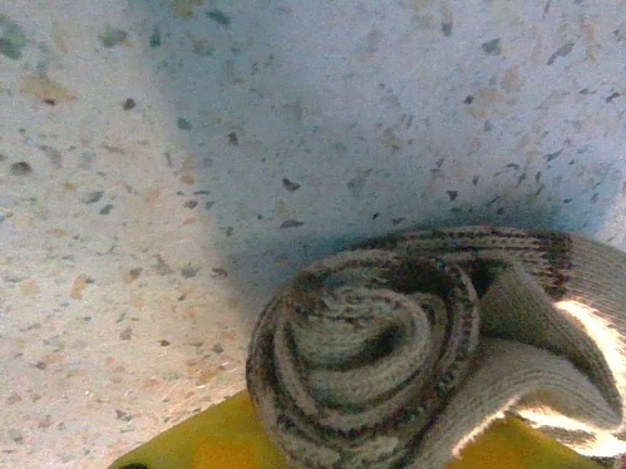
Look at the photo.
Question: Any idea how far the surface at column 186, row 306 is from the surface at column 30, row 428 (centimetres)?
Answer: 3.9 centimetres

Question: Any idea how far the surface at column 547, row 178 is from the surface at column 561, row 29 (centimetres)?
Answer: 2.9 centimetres

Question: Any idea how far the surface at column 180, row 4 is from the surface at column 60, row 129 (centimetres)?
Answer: 2.2 centimetres

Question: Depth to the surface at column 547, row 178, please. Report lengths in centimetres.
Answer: 9.3 centimetres

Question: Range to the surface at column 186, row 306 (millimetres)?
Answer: 86 millimetres

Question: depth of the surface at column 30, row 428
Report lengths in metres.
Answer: 0.093 metres

